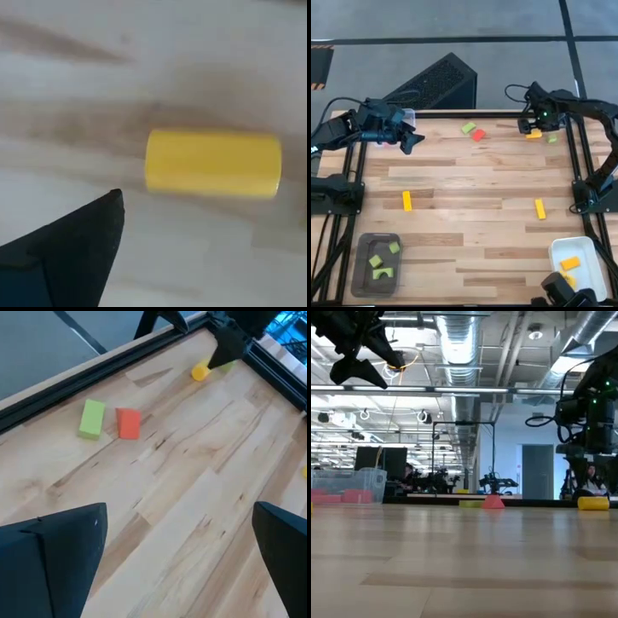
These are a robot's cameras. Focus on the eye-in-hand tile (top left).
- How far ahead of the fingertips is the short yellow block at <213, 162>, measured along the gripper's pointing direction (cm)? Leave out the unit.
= 1.9
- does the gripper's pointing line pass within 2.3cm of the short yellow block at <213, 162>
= yep
